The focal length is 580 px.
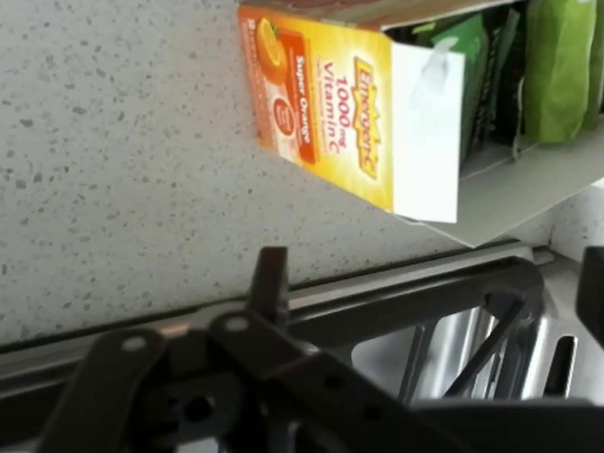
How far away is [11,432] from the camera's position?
0.235 metres

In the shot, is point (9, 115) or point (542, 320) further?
point (542, 320)

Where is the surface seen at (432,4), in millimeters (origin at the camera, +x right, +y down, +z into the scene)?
(49, -84, 215)

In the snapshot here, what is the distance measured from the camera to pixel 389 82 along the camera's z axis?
0.197 meters

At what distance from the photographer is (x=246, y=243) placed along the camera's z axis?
1.033 ft

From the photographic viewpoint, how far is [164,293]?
29.5 cm

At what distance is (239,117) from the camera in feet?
0.945

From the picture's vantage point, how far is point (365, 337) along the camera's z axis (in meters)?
0.322

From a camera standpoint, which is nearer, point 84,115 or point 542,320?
point 84,115

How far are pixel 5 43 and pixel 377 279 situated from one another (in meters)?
0.230

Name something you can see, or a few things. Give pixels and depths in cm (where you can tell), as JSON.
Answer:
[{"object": "table", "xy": [9, 157], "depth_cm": 23.6}, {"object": "box", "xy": [326, 103], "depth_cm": 23.2}, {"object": "stove", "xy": [379, 363]}]

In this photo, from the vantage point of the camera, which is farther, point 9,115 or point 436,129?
point 9,115

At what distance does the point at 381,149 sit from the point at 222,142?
102 mm

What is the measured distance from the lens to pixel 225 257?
1.016ft

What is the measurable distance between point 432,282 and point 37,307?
0.754 ft

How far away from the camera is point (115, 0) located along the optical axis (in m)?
0.239

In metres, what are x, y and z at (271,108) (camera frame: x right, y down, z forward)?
(-0.014, -0.056, 0.272)
